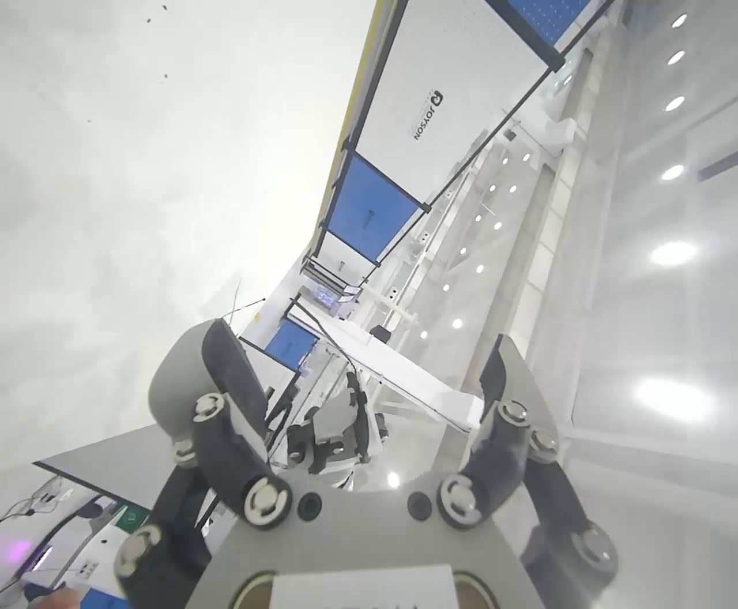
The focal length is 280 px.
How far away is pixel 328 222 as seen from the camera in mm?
3250

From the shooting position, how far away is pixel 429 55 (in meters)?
1.637

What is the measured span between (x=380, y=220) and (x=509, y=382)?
300.6 centimetres

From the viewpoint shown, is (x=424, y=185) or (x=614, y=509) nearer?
(x=424, y=185)

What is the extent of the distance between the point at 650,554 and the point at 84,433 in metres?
4.346

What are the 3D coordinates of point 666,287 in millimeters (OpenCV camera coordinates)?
(3396, -398, 2853)

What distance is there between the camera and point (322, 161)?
0.460m

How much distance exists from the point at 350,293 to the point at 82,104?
400.3cm

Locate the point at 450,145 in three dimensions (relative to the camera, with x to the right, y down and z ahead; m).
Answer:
(0.651, -1.373, 1.998)

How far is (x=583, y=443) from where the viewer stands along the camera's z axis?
10.709 feet

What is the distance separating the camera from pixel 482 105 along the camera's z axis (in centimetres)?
172.8

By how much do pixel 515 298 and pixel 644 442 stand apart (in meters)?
2.560

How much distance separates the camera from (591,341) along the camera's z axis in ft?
11.306

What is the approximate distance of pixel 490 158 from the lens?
18.751ft

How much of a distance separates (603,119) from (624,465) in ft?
18.646

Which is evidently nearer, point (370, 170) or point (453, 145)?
point (453, 145)

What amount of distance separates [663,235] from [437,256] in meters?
3.309

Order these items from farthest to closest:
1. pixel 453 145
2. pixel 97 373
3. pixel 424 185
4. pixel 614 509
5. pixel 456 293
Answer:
1. pixel 456 293
2. pixel 614 509
3. pixel 424 185
4. pixel 453 145
5. pixel 97 373

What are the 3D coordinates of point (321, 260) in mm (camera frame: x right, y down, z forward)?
(-691, -943, 3994)

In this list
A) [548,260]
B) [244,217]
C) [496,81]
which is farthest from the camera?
[548,260]

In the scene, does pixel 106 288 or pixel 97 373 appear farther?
pixel 97 373

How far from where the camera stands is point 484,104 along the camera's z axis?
171.9 centimetres

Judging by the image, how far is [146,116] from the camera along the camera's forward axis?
0.149m
